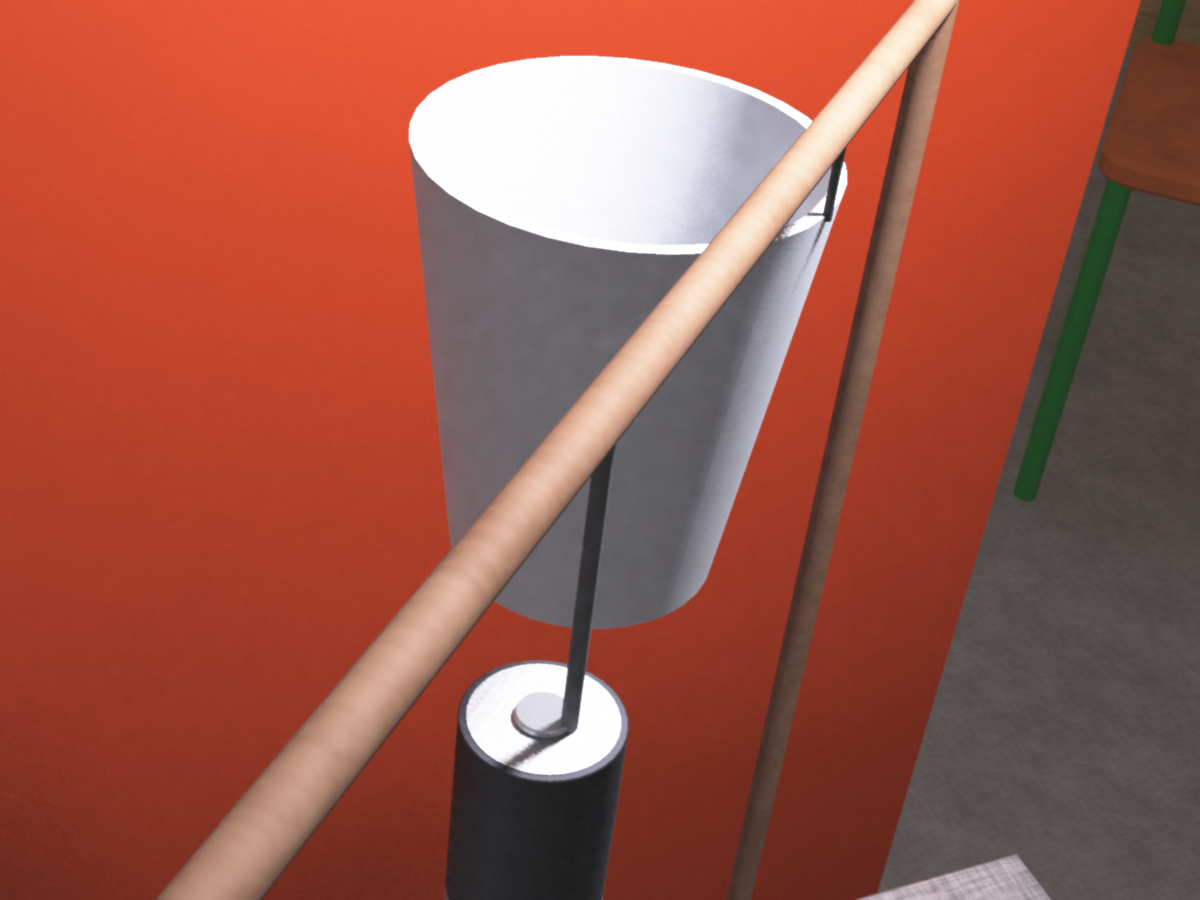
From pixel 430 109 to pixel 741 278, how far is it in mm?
110

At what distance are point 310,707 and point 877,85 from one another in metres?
0.457

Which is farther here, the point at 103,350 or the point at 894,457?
the point at 894,457

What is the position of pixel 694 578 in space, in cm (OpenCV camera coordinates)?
(2.1, 2.8, 37.7)

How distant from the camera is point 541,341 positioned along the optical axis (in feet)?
1.053

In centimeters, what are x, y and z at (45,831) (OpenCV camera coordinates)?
(-22.0, 15.1, 68.6)

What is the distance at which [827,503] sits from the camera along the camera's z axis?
0.438 meters

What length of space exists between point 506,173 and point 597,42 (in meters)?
0.219

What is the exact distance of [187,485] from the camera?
0.616m

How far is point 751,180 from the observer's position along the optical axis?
37.0 centimetres

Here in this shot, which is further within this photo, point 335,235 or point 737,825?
point 737,825

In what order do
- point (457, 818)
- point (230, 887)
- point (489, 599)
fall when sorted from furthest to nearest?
point (457, 818) → point (489, 599) → point (230, 887)

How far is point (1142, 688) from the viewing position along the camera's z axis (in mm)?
1862

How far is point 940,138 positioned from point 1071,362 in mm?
1409

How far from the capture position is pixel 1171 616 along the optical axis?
1969 millimetres

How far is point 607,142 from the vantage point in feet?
1.243

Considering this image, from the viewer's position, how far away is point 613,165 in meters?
0.381
